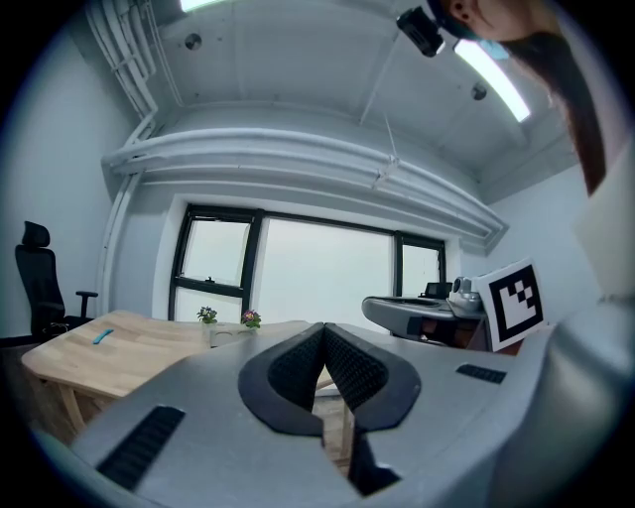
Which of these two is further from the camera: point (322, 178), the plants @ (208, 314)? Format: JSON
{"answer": "point (322, 178)"}
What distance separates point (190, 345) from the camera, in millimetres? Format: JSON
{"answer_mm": 477}
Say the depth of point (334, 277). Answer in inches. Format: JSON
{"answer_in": 63.3}
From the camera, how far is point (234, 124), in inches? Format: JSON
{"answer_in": 49.5}
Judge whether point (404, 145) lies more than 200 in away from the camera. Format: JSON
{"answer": false}
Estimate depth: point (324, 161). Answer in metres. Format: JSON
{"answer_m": 1.069}
